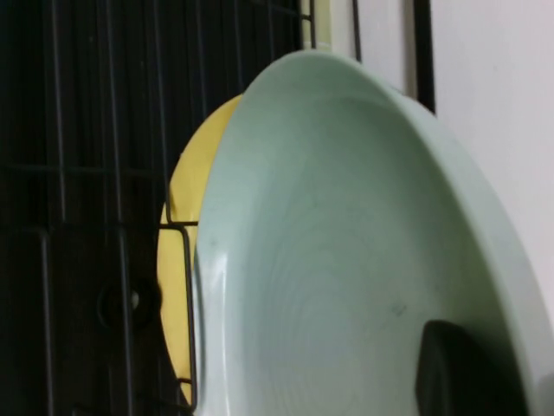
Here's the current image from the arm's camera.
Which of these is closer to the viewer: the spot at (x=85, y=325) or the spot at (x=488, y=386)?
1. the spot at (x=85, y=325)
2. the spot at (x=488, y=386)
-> 2
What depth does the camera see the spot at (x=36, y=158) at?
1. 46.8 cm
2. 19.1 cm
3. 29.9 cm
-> 3
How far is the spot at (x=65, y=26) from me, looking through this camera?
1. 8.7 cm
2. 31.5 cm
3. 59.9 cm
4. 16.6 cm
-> 2
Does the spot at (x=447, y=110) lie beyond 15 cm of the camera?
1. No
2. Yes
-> 2
